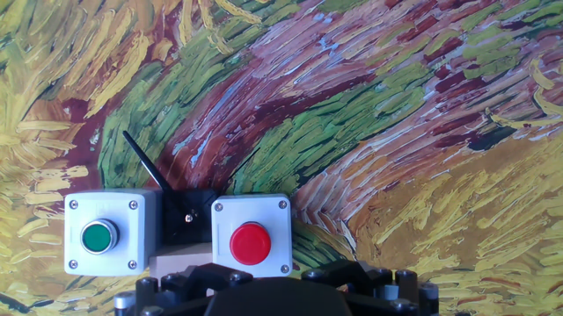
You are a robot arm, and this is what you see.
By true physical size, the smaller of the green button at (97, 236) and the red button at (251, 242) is the green button.
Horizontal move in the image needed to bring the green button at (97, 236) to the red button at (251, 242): right.
